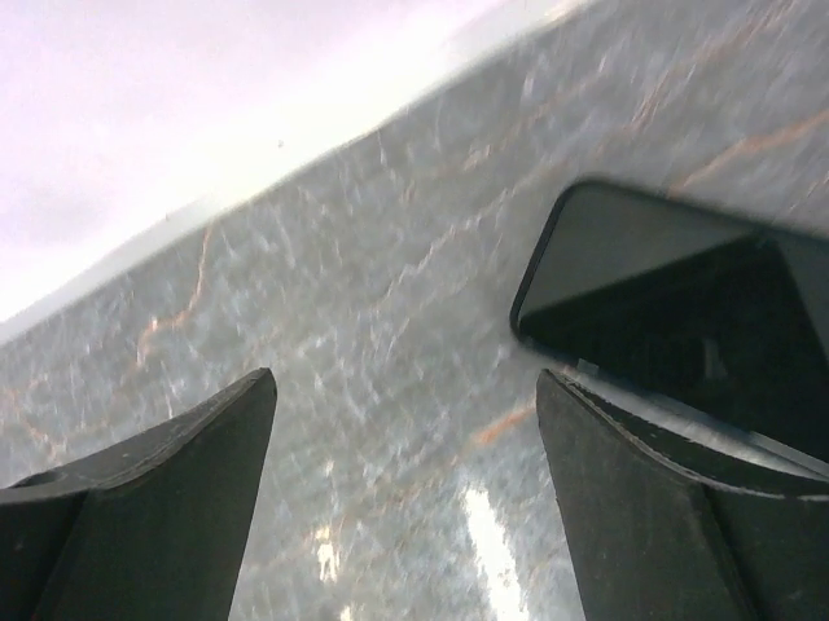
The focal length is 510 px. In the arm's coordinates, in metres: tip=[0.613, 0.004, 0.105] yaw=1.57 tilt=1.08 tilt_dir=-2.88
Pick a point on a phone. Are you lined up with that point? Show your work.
Phone: at (672, 303)
Going straight down, the gripper lands at: (493, 384)
Offset right in the picture ≈ 0.074 m
Offset up in the picture ≈ 0.029 m
Picture right, in the arm's axes = (cos(yaw), sin(yaw)) = (cos(1.57), sin(1.57)) = (0.001, 1.000)
Picture up, in the arm's axes = (-sin(yaw), cos(yaw)) = (-1.000, 0.001)
Move = offset right · picture right + offset up · picture up = 0.074 · (0.001, 1.000) + 0.029 · (-1.000, 0.001) = (-0.029, 0.074) m
Target = tip + move = (0.613, 0.004) + (-0.029, 0.074) = (0.584, 0.078) m
Distance to move = √((-0.029)² + 0.074²) = 0.079 m
Lined up (within 0.02 m)? 0.079 ≥ 0.02, so no
